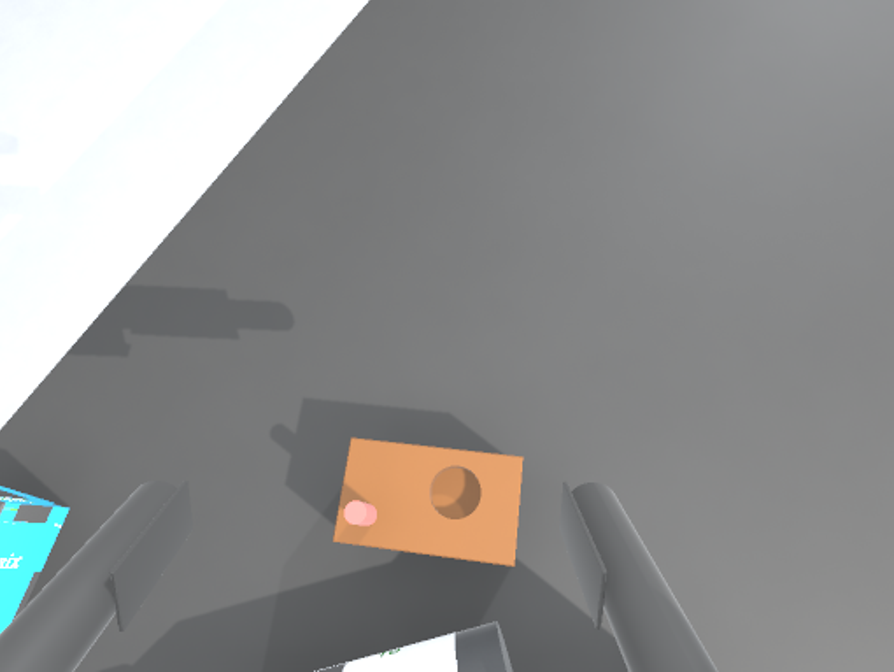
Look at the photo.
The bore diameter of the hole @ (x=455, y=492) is 19 millimetres.
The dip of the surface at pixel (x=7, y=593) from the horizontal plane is 90 degrees.
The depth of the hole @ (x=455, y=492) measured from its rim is 7 millimetres.
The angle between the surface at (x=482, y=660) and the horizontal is 41 degrees.
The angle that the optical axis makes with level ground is 70 degrees.
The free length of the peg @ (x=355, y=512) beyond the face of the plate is 17 millimetres.
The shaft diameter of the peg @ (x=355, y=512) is 8 millimetres.
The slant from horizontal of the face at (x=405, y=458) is 0 degrees.
